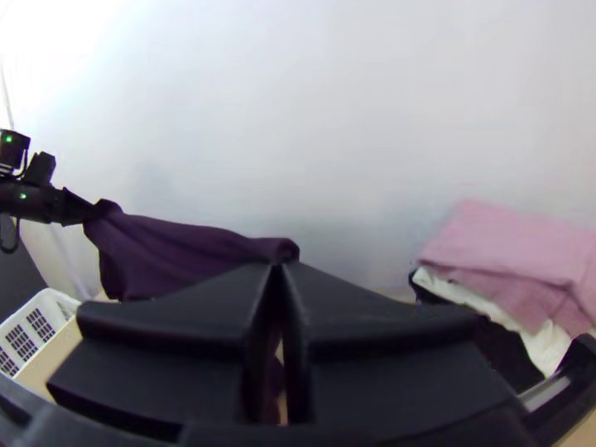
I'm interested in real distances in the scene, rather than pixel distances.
Euclidean distance pixel column 371, row 69 to pixel column 380, row 98: 5.2 cm
pixel column 338, row 149 depth value: 49.8 cm
depth of pixel column 371, row 69: 41.3 cm
depth of pixel column 241, row 37: 42.5 cm
pixel column 112, row 67 camera distance: 49.0 cm
pixel column 421, row 245 depth (from camera): 55.4 cm
